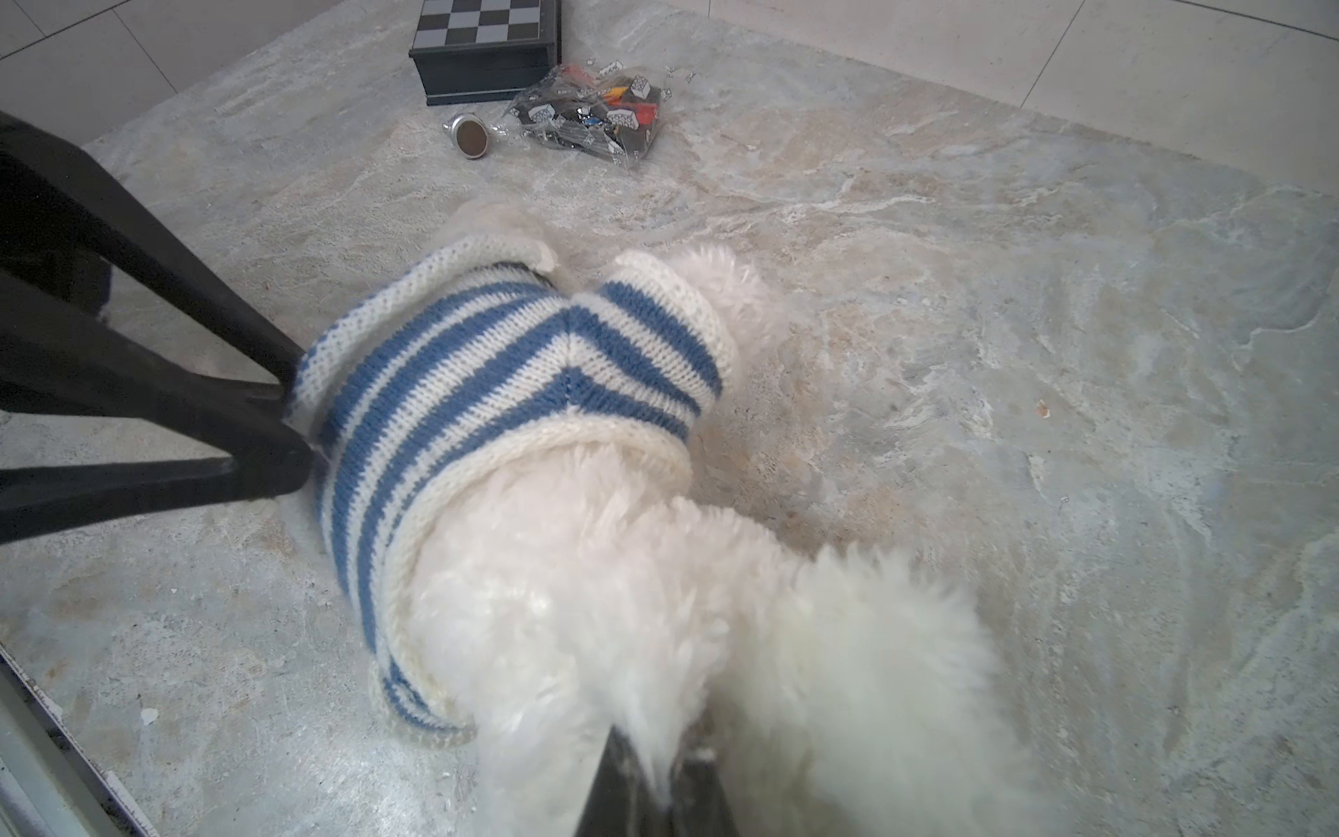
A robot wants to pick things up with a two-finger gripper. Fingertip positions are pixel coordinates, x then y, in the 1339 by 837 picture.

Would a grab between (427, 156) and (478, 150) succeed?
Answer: No

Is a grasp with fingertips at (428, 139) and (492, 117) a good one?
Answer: No

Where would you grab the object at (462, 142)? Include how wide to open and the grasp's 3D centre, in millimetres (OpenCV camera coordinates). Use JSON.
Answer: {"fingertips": [[448, 152], [499, 146]], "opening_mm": 42, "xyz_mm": [-142, -233, 391]}

